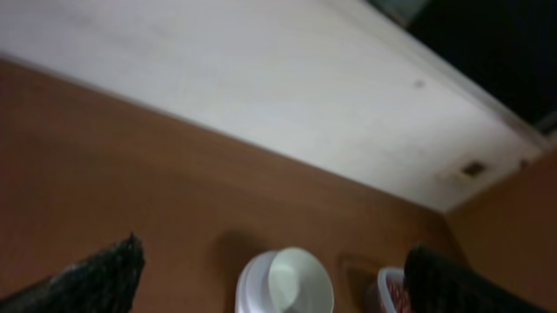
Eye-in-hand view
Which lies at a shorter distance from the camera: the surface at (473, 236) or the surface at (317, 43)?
The surface at (317, 43) is the nearer one.

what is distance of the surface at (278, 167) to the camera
Maybe 71 centimetres.

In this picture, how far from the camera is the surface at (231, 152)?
65 centimetres or so.

